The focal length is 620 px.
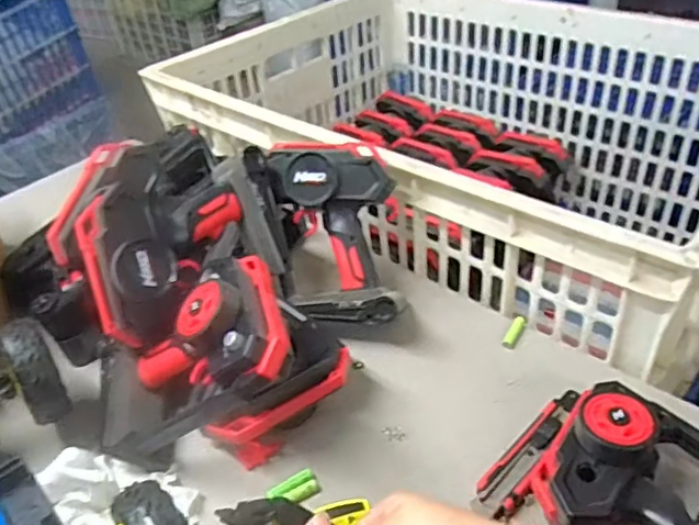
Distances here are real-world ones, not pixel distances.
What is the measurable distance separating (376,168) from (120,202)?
25.5cm

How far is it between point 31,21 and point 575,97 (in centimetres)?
145.2

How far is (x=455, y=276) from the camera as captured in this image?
29.07 inches

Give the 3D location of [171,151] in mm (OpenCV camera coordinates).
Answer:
(-235, -147, 826)

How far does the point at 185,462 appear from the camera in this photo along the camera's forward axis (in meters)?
0.575

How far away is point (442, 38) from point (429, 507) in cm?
114.9

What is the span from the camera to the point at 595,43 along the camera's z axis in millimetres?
1091

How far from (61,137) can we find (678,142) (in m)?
1.690

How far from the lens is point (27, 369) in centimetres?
52.2

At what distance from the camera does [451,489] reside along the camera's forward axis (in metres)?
0.528

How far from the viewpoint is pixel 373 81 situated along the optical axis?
1.401 metres

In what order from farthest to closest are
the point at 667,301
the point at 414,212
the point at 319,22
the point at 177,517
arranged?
the point at 319,22, the point at 414,212, the point at 667,301, the point at 177,517

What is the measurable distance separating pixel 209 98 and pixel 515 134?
0.655 metres

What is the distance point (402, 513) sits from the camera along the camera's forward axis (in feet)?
1.139

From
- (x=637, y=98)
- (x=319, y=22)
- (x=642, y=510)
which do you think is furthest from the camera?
(x=319, y=22)

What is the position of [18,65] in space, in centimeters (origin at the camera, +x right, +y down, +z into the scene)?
(-94.8, -56.3, 178.7)

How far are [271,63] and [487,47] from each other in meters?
0.434

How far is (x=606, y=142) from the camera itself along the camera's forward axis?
116.4 centimetres

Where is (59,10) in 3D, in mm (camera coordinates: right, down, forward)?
(-812, -706, 1750)

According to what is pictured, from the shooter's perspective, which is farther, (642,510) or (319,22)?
(319,22)

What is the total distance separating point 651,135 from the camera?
3.620 feet

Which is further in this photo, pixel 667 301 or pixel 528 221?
pixel 528 221
